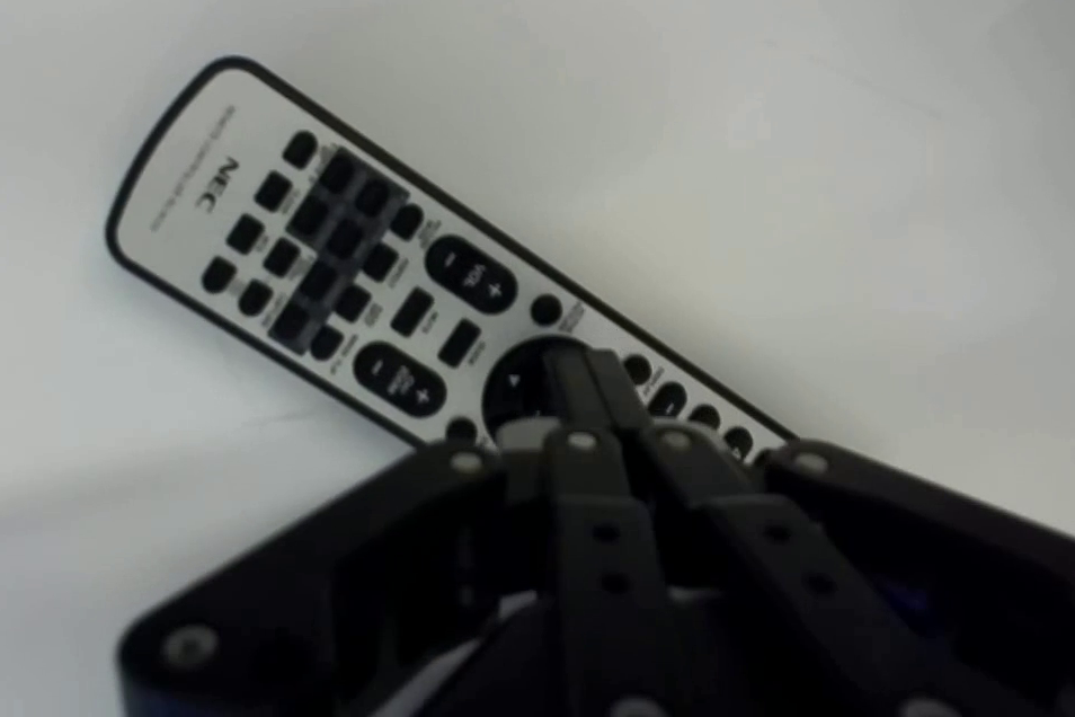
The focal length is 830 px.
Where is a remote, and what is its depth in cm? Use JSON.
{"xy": [278, 224], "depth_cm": 16.9}
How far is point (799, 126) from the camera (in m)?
0.202
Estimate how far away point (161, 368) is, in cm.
19.4
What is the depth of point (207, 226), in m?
0.168
